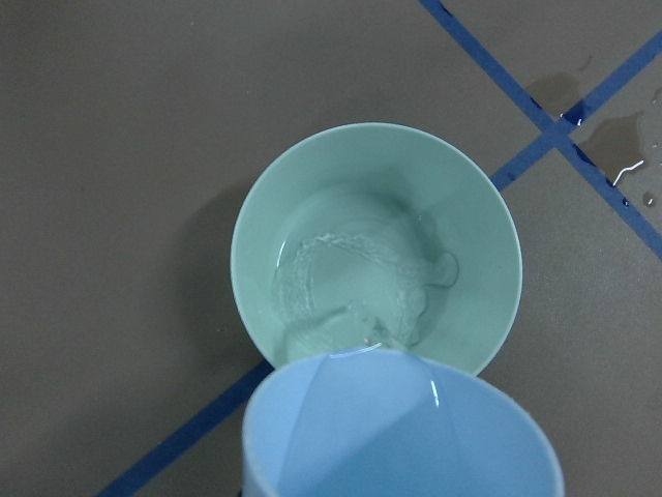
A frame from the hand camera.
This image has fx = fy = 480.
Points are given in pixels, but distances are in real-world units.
> how far apart the point at <292, 137> and the point at <147, 459>
170 mm
> Taking depth into account, what's the distance between the point at <358, 249> and the point at <389, 308>?
32 mm
> Estimate depth: the point at <147, 459>.
215 mm
> How far does the point at <300, 463> sit from the point at <282, 272>?
100 mm
> Looking at this photo, what's the depth of the point at <605, 57>?
274 mm
> I'm checking: the point at <292, 137> further than 120 mm from the camera?
Yes
> Please identify which of the point at <389, 308> and the point at <300, 463> is nearest the camera.
The point at <300, 463>
